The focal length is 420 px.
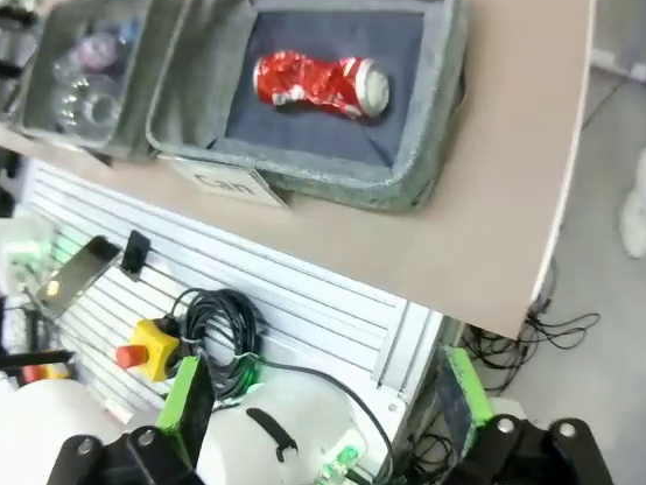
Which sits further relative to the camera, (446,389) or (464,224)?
(464,224)

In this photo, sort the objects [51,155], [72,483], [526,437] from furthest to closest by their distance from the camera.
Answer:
[51,155] > [526,437] > [72,483]

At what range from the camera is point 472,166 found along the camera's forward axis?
1.160 ft

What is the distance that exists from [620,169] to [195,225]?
1.17 metres

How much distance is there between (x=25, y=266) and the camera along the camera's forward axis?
805 millimetres

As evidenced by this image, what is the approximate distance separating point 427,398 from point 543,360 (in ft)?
2.57

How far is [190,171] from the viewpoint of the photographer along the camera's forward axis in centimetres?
41.3

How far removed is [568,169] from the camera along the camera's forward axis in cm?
31.8

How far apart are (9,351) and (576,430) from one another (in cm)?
127.0

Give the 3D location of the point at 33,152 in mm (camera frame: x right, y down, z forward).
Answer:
(-560, -179, 671)

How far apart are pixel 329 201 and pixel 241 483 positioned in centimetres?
27.1

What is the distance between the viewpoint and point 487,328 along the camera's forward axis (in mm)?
341

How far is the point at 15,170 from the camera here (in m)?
1.90

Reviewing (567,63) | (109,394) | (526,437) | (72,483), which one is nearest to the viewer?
(72,483)

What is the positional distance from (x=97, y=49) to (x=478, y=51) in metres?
0.52

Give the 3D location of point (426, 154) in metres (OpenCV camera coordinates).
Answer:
(0.078, -0.067, 0.309)

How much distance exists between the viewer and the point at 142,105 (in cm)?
44.7

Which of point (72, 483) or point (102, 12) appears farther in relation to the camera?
point (102, 12)

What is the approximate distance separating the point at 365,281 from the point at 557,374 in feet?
3.40

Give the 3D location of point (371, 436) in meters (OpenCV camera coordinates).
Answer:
(0.062, 0.246, 0.496)

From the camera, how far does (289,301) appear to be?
577mm

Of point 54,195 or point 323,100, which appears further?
point 54,195

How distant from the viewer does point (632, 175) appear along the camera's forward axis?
1011 millimetres
